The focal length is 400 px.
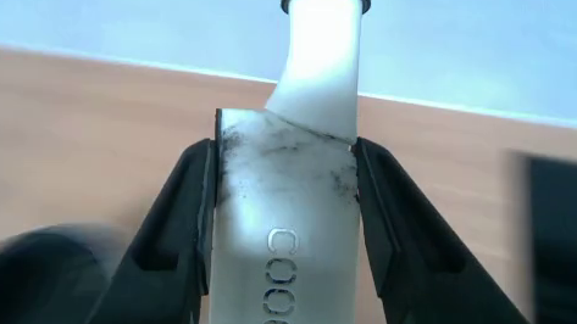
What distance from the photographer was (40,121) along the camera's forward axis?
706 millimetres

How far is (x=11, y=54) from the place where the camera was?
86.2 centimetres

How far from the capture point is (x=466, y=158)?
1.933ft

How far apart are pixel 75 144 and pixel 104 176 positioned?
0.11 metres

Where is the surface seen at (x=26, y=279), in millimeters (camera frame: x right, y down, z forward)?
(-195, 88, 280)

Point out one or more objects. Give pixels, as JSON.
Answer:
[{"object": "utensil", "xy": [287, 246]}]

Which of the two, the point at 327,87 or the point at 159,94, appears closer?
the point at 327,87

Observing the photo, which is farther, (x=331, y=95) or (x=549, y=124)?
(x=549, y=124)

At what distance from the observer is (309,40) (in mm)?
132

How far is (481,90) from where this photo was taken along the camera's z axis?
575mm

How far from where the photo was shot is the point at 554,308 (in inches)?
17.47

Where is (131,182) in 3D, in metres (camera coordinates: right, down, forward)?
(-0.241, 0.031, 0.594)

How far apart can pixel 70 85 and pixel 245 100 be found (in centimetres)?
39.0

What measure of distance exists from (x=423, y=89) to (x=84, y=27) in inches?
23.96

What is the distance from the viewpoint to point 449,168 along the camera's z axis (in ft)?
1.90

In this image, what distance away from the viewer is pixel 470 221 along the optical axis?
51.9cm

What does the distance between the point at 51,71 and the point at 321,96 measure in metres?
0.88

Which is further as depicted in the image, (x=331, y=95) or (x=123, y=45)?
(x=123, y=45)
